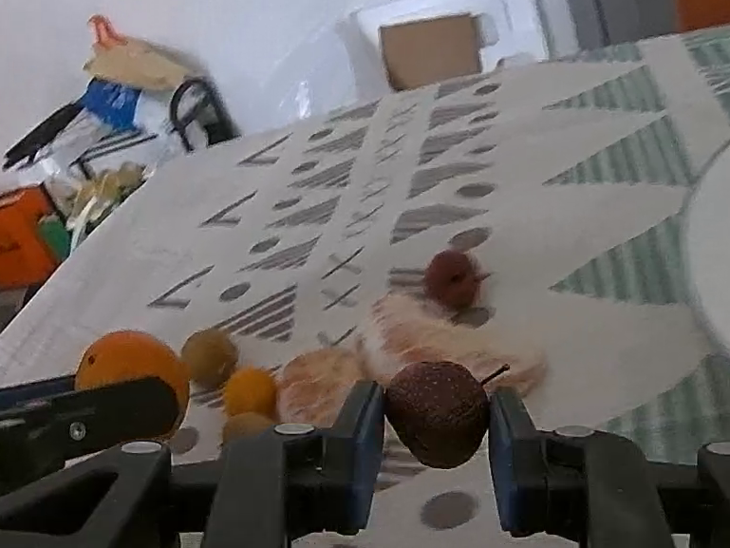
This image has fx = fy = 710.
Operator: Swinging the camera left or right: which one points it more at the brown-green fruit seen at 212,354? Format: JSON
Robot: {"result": "left"}
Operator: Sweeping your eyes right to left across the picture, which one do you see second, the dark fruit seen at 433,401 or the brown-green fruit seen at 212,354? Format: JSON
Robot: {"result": "the brown-green fruit"}
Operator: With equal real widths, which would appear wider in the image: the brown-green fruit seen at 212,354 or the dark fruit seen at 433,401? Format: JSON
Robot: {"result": "the dark fruit"}
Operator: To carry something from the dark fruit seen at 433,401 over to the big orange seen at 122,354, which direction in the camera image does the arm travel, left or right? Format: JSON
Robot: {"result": "left"}
